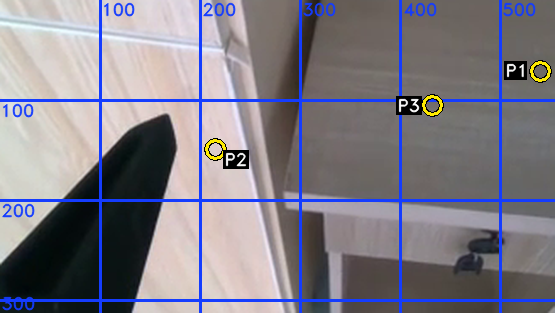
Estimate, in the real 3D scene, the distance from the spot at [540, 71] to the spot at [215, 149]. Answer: From the spot at [540, 71] to the spot at [215, 149] it is 12.0 inches.
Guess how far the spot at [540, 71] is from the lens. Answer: From the look of it, the spot at [540, 71] is 19.6 inches from the camera.
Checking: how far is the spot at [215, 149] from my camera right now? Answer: The distance from the camera to the spot at [215, 149] is 19.5 inches.
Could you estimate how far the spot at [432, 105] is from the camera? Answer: The spot at [432, 105] sits 19.1 inches from the camera.
